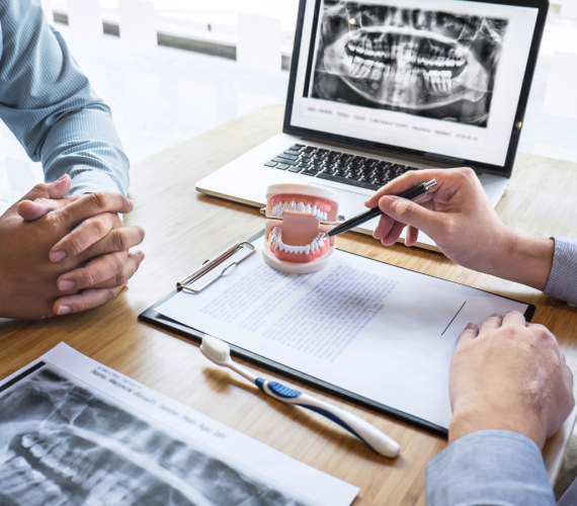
What's the range from the camera to the toothbrush?
A) 16.5 centimetres
B) 128.6 centimetres
C) 64.9 centimetres
D) 32.7 centimetres
Answer:
C) 64.9 centimetres
What is the true 3D distance from the toothbrush at x=304, y=401 to the surface at x=37, y=401?
A) 11.4 centimetres
B) 20.2 centimetres
Answer:
B) 20.2 centimetres
Not the pixel distance, the real one: how far is the surface at x=431, y=185 from the dental model at x=299, y=228?
A) 13.1 centimetres
B) 27.8 centimetres
Answer:
A) 13.1 centimetres
